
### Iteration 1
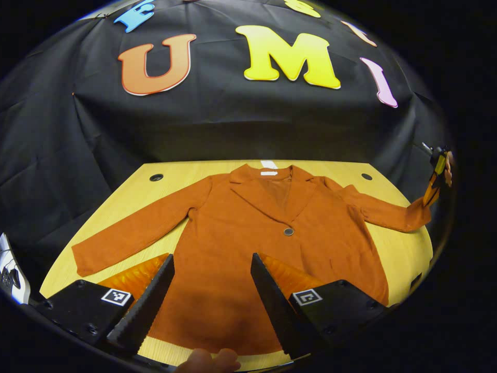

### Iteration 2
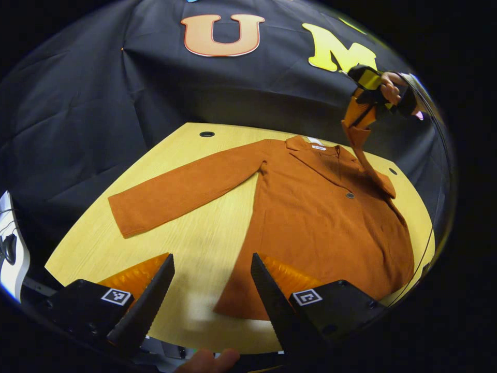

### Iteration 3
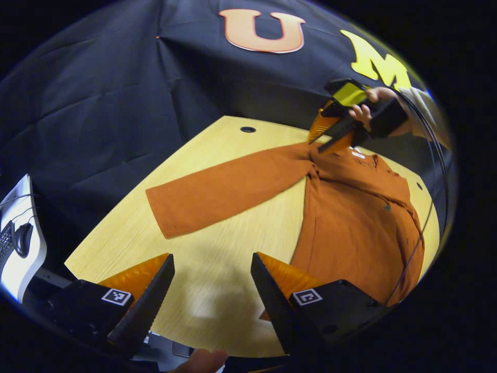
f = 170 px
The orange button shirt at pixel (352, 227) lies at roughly 25.3 cm from the camera.
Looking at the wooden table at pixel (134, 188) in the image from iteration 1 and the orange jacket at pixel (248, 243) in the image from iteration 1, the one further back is the wooden table.
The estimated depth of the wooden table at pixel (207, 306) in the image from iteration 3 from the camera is 13.9 cm.
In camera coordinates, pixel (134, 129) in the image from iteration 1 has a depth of 49.0 cm.
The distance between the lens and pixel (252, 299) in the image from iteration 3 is 15.5 cm.
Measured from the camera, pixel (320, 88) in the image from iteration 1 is 43.4 cm away.
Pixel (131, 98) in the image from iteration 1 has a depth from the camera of 40.4 cm.
